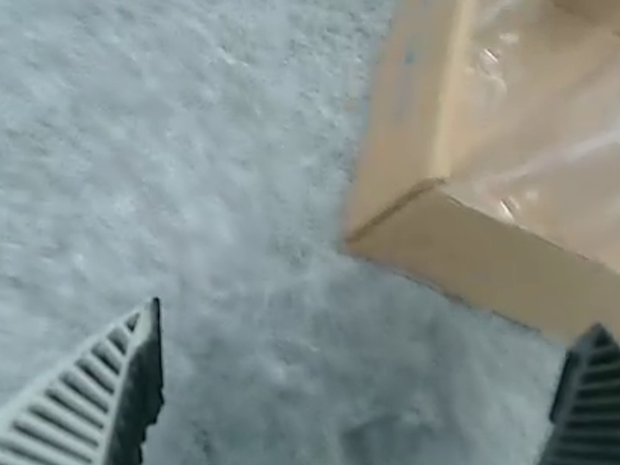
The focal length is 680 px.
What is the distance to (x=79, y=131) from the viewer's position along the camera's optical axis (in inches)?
7.13

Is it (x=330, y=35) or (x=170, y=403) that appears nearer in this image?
(x=170, y=403)

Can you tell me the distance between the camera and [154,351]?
0.117 metres

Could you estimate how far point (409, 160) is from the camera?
17.0cm

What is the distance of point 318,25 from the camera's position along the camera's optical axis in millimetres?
220

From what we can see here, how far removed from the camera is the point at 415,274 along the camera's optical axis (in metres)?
0.196

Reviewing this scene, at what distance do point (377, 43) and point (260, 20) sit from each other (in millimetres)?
39

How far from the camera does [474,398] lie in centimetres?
19.3

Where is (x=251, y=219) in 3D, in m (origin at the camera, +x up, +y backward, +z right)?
(0.004, -0.189, -0.016)

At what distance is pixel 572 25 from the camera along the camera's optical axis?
0.258 metres

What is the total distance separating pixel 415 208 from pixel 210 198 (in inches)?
2.23

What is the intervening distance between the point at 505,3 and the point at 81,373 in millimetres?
181

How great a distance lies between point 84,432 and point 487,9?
0.611 ft

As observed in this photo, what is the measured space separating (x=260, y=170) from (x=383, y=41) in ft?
0.215

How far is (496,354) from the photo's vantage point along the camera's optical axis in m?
0.200

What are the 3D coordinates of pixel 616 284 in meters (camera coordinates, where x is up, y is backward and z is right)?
(-0.013, -0.173, 0.073)

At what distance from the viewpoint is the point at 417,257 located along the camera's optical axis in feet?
0.613

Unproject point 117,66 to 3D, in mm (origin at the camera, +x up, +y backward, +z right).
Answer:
(47, -192, -55)

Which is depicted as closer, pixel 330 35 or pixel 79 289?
pixel 79 289

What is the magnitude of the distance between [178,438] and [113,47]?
110 mm
